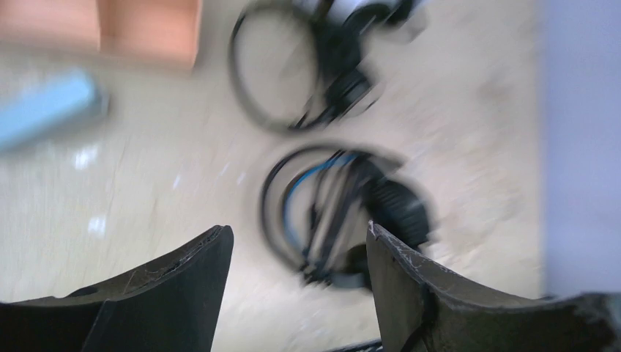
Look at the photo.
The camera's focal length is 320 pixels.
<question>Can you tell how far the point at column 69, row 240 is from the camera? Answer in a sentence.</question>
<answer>From where the picture was taken, the point at column 69, row 240 is about 29.7 cm away.</answer>
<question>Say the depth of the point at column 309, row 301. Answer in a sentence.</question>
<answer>In camera coordinates, the point at column 309, row 301 has a depth of 40.5 cm.</answer>
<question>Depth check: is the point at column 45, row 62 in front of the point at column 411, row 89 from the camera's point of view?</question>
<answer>yes</answer>
